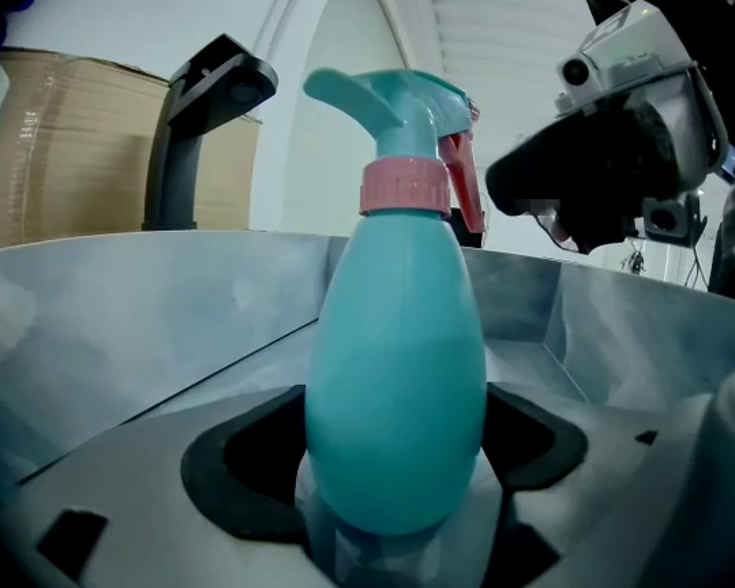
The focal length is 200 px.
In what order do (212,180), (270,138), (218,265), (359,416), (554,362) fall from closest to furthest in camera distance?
(359,416) → (218,265) → (554,362) → (212,180) → (270,138)

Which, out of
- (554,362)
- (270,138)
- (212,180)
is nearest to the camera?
(554,362)

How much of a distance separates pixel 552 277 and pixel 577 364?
12.2 centimetres

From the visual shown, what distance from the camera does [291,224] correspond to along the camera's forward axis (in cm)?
70.0

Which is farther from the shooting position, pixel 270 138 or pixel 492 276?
pixel 270 138

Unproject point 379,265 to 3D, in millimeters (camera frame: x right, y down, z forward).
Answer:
(4, -9, 60)

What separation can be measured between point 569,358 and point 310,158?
36.21 inches

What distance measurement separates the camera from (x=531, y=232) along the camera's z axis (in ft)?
4.640

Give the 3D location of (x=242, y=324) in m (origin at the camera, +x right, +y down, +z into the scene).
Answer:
(-0.129, 0.031, 0.198)

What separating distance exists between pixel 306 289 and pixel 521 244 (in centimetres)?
190.4

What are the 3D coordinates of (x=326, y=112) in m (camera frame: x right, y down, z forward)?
(-0.199, -0.777, 0.709)

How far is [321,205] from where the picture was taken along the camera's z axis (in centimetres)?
82.0

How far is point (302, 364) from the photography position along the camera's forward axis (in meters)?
0.208

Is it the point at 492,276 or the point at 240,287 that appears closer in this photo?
the point at 240,287

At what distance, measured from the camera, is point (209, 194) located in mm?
249

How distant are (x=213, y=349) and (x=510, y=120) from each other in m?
2.495

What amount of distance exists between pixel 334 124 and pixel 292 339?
0.965m

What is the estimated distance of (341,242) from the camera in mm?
319

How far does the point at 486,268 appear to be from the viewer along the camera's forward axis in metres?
0.247

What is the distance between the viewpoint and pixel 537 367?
18.7 cm

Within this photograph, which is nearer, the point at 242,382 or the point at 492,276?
the point at 242,382

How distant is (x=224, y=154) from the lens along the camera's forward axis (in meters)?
0.250

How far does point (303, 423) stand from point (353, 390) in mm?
43
